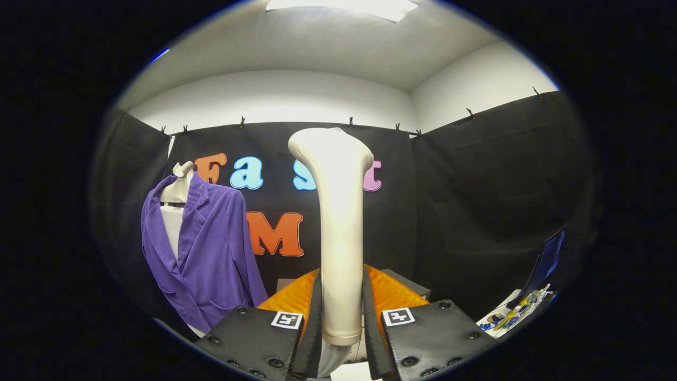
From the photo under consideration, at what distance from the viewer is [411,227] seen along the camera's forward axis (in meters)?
1.202

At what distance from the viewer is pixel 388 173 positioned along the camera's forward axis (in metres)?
1.222

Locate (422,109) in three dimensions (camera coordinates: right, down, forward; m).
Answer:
(1.024, -1.301, 1.798)

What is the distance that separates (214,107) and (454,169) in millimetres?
2342

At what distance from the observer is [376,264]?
109.8 cm

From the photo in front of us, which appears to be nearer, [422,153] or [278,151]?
[278,151]

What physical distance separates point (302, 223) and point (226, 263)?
0.697 m

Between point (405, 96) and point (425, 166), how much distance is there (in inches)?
60.82

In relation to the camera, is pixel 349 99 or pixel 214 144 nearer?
pixel 214 144

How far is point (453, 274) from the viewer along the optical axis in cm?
90.4

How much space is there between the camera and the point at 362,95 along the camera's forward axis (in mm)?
1704

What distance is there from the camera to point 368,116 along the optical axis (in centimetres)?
167.2

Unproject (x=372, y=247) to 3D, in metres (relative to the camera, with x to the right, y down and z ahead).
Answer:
(0.198, 0.385, 1.110)

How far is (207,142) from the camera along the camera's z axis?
939 millimetres

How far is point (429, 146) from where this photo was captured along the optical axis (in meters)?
1.245

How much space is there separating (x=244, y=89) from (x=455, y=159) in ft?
7.250

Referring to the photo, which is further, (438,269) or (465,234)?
(438,269)
